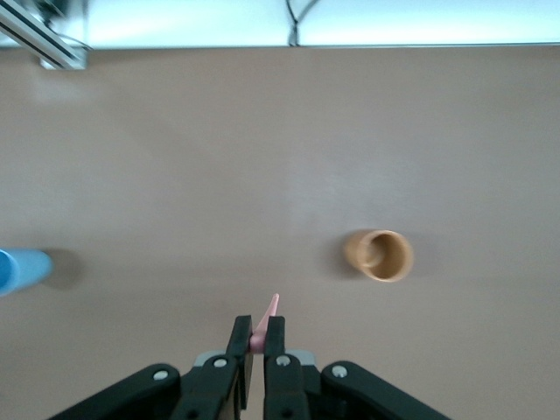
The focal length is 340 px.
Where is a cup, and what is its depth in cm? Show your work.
Pixel: (24, 267)
Edges: (26, 248), (26, 286)
Apparent span = 286 - 248 = 38 px
Real span: about 6.7 cm
Distance = focal length * real span / apparent span = 340 * 6.7 / 38 = 59.9 cm
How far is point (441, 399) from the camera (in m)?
0.652
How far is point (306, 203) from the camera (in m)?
0.664
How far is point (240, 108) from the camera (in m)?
0.668
